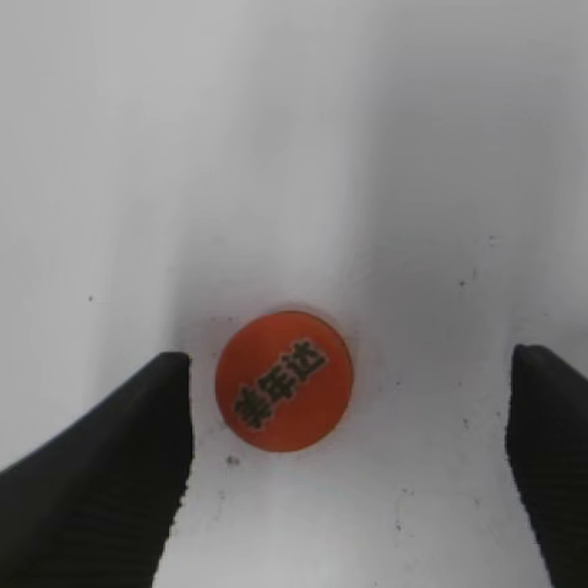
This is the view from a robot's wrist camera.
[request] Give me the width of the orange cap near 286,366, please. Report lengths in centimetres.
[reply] It's about 3.1cm across.
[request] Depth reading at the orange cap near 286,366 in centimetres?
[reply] 13.8cm.
